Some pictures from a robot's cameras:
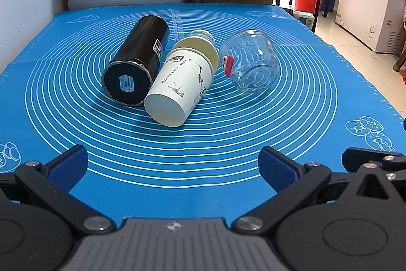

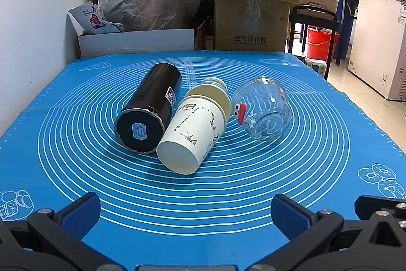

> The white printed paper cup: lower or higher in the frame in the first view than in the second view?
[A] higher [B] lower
A
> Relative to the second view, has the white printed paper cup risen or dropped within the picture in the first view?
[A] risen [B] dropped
A
